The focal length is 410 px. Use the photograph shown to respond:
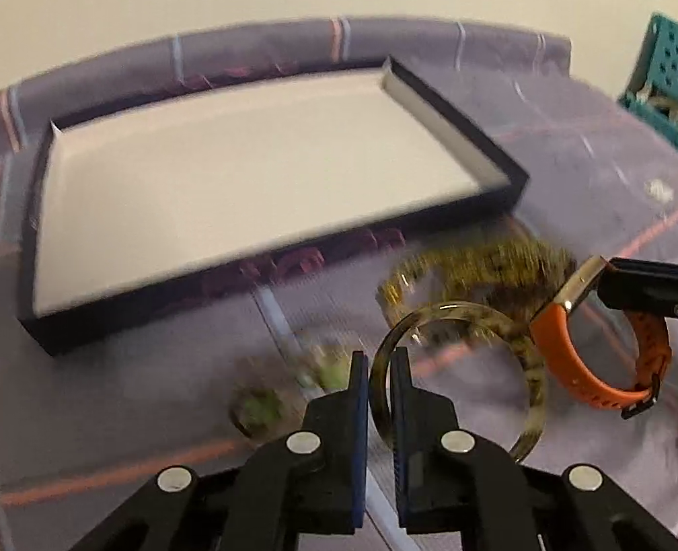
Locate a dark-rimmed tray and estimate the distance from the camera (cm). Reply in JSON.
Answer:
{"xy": [37, 327], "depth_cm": 14.9}

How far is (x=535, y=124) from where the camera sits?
35.2cm

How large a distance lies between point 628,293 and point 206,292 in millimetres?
189

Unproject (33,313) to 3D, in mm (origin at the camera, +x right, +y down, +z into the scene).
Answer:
(-145, 19, 155)

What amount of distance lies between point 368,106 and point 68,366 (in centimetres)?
29.5

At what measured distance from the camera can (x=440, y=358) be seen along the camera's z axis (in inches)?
7.46

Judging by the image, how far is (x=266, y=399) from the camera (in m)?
0.158

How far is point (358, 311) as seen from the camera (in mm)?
203

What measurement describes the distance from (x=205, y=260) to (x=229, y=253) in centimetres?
1.4

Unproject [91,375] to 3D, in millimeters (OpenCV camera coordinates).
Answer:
(-117, 47, 165)

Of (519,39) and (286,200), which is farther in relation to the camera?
(519,39)

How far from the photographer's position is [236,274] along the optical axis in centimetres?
18.7

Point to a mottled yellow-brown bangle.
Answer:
(532, 369)

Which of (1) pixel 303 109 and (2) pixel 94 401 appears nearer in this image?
(2) pixel 94 401

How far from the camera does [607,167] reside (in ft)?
1.056

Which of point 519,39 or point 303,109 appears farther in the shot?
point 519,39

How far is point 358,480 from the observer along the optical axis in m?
0.072

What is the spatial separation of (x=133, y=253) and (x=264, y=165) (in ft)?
0.344

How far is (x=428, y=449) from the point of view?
7.6 centimetres
